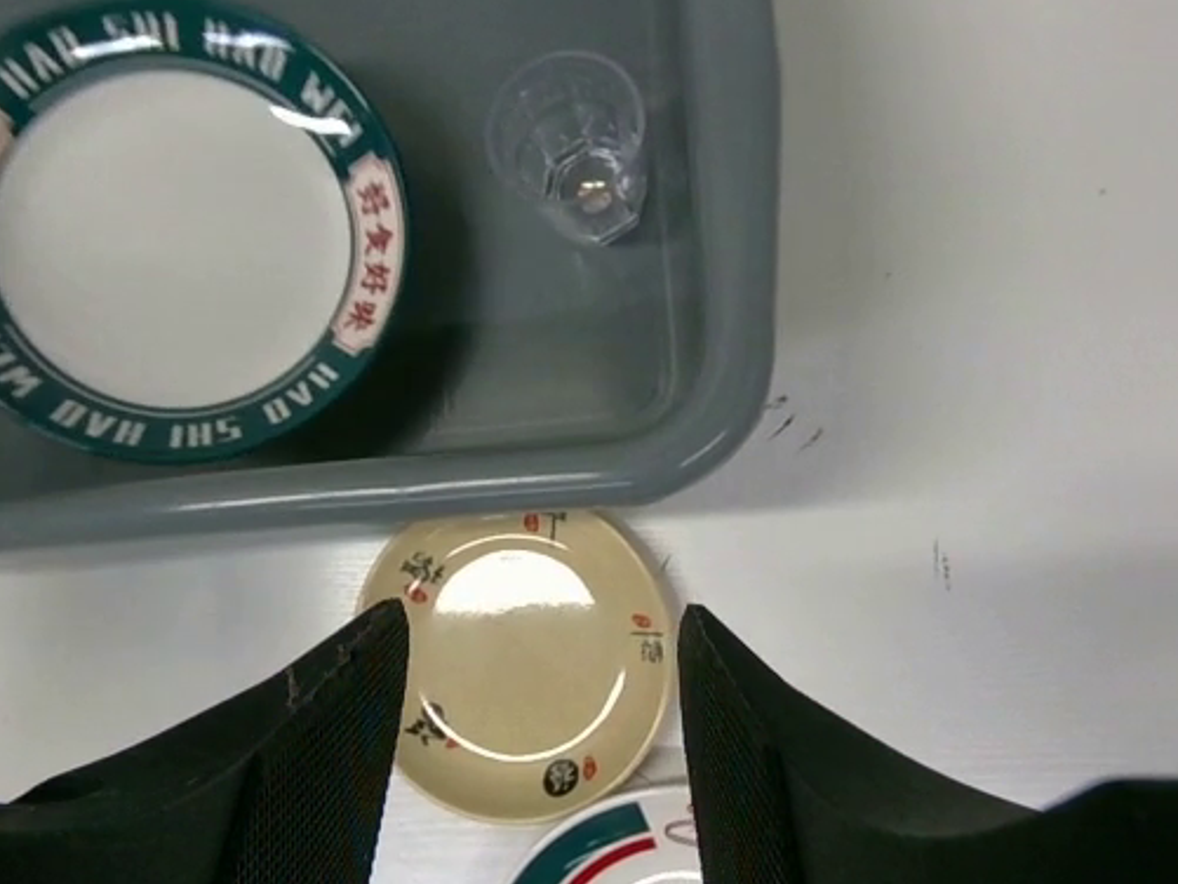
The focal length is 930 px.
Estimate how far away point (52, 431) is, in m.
0.40
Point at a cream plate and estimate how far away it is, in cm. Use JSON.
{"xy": [541, 678], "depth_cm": 42.8}
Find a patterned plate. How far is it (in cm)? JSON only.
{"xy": [161, 189], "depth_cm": 41.0}
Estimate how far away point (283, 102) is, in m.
0.40
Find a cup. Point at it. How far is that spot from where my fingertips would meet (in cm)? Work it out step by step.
Where the fingertips would meet: pixel (539, 624), depth ≈ 14.9 cm
Cup: pixel (567, 114), depth ≈ 41.0 cm
Forward = object depth - fingertip depth = 41.0 - 14.9 = 26.1 cm
Right of the fingertips ≈ 0.2 cm
Down from the fingertips ≈ -19.4 cm
Distance = √(forward² + right² + down²) = √(26.1² + 0.2² + (-19.4)²) = 32.5 cm
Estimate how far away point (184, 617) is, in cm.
47.4
